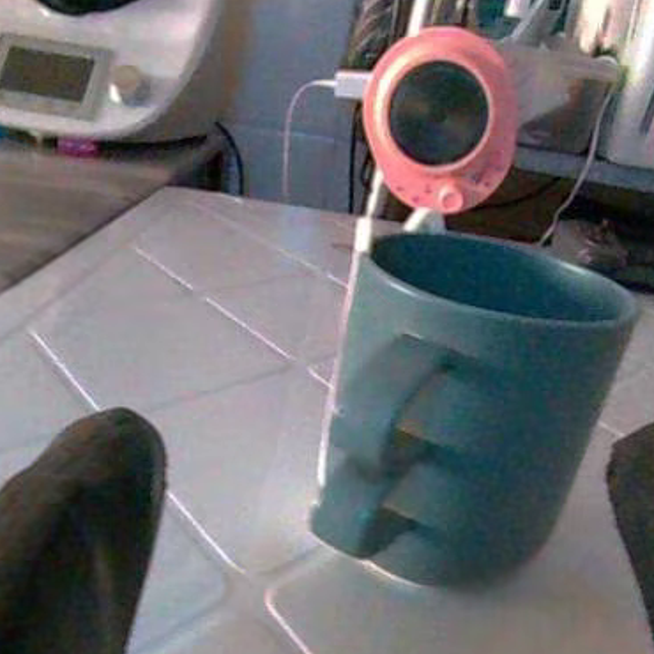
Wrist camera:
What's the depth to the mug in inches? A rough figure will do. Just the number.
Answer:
7
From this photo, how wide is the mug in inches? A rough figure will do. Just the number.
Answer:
3
